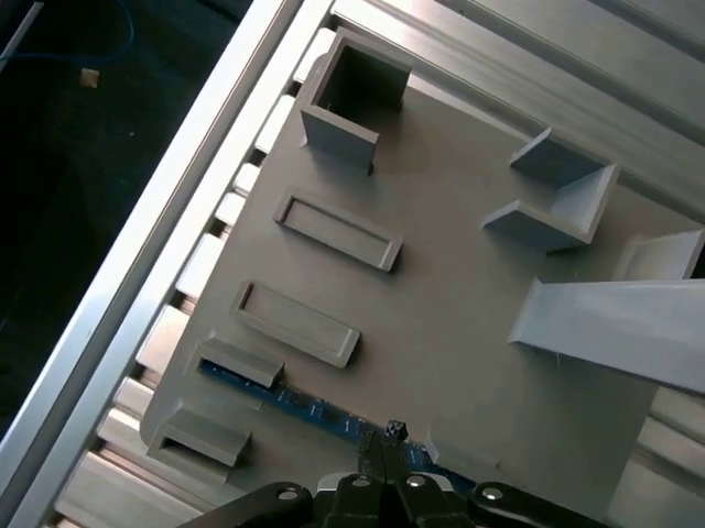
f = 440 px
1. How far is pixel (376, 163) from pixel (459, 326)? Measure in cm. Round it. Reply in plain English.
~9 centimetres
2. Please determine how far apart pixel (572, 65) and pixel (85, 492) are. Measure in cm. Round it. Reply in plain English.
Estimated: 32 centimetres.
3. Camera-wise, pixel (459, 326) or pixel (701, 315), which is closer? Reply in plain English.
Pixel (701, 315) is in front.
